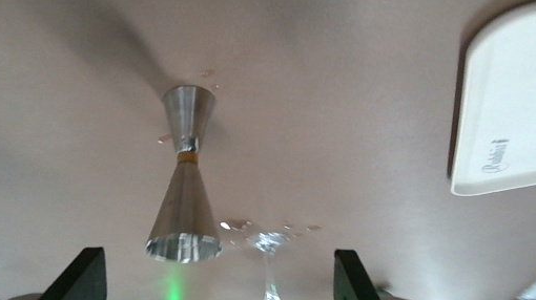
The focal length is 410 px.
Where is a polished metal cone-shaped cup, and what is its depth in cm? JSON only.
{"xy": [184, 236], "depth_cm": 23.5}
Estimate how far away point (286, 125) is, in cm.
35.0
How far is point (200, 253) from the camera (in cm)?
25.0
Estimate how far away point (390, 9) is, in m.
0.246
